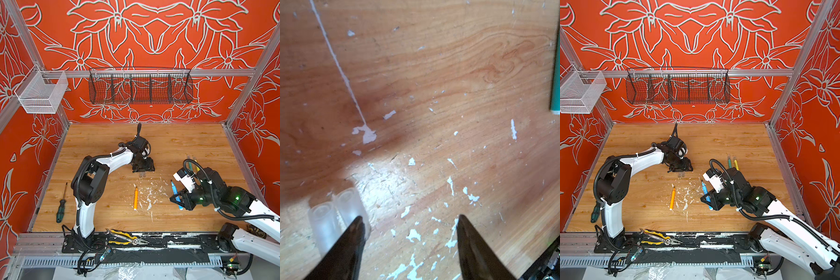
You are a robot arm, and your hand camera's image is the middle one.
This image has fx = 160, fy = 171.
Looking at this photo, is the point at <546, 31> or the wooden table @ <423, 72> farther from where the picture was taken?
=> point at <546, 31>
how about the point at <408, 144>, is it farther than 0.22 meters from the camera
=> Nope.
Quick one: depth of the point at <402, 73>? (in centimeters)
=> 11.2
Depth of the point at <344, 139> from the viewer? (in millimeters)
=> 103
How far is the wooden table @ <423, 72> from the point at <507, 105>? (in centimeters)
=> 11.3
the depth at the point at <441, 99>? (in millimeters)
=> 135
